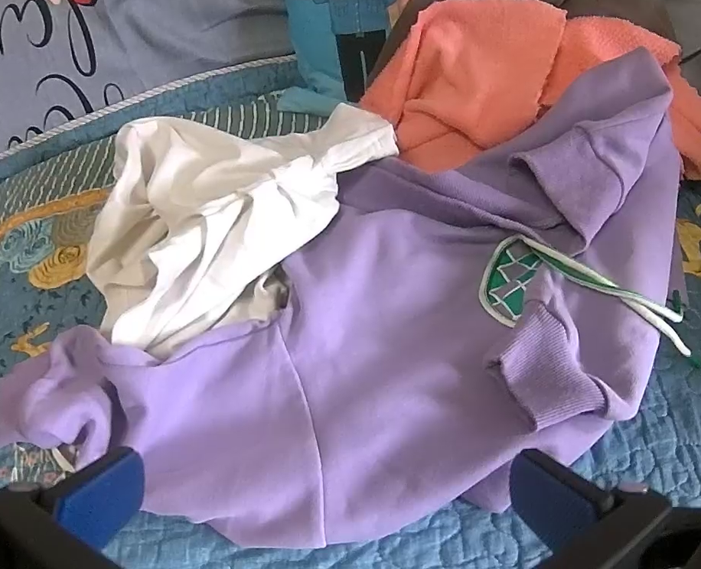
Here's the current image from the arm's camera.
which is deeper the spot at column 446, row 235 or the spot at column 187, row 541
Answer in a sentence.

Of the spot at column 446, row 235 and the spot at column 187, row 541, the more distant from the viewpoint is the spot at column 446, row 235.

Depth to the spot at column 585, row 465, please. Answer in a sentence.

The distance between the lens and the spot at column 585, row 465 is 350mm.

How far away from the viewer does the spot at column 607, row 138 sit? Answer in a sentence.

The estimated depth of the spot at column 607, row 138 from the camera is 412mm.

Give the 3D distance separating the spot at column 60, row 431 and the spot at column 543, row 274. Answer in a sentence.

The spot at column 60, row 431 and the spot at column 543, row 274 are 346mm apart.

